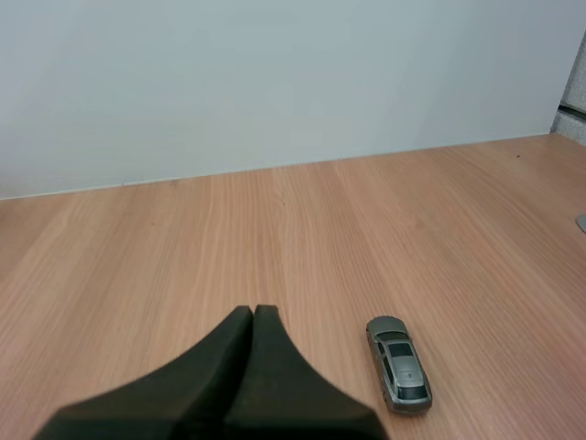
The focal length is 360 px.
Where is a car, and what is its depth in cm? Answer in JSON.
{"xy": [404, 378], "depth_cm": 20.9}
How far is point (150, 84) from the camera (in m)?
0.408
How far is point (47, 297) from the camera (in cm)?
31.4
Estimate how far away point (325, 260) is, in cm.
32.9
